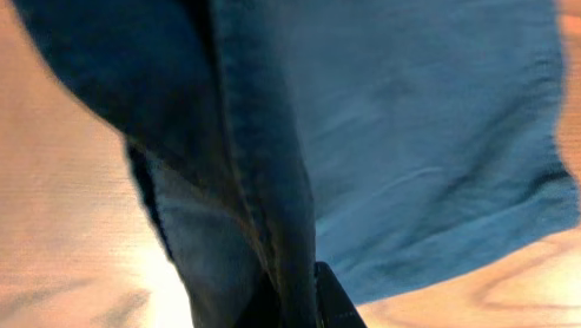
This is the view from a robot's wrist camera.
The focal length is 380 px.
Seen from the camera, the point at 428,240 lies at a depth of 319 millimeters.
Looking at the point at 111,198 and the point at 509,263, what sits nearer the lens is the point at 111,198.
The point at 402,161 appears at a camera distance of 301 millimeters.
